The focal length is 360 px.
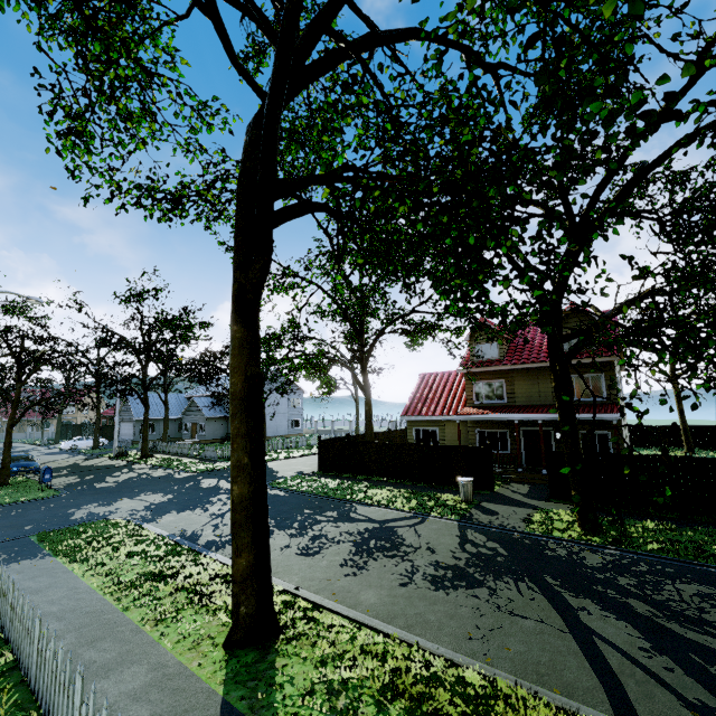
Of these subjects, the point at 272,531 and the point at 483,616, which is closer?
the point at 483,616

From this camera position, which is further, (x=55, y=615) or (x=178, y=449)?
(x=178, y=449)

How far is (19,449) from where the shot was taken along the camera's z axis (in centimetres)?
4588

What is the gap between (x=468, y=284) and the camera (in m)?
8.11

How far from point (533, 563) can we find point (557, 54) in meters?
10.8

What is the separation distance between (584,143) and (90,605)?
41.2 ft

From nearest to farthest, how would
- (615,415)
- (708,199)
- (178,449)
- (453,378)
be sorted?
(708,199)
(615,415)
(453,378)
(178,449)

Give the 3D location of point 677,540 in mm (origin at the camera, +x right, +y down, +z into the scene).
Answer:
(9549, 5469, 10703)

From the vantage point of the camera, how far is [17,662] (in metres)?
6.03

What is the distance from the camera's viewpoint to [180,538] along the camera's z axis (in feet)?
39.9

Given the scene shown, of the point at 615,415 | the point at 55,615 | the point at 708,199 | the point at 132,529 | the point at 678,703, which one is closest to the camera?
the point at 678,703

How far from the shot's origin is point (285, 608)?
7.74 metres

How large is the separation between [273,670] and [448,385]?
22.7m

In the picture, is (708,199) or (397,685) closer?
(397,685)

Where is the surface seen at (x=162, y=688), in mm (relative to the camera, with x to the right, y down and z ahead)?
(-2957, 5007, 5422)

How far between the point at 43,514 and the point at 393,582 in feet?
52.9

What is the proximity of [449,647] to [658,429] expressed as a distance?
107 ft

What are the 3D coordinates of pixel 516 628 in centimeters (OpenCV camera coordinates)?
(304, 518, 687)

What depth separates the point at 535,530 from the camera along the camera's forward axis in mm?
12047

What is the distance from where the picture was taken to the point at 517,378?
21406 mm

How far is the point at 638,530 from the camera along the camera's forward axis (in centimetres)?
1155

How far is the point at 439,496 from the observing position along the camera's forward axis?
16359mm

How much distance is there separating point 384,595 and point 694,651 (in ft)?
18.2
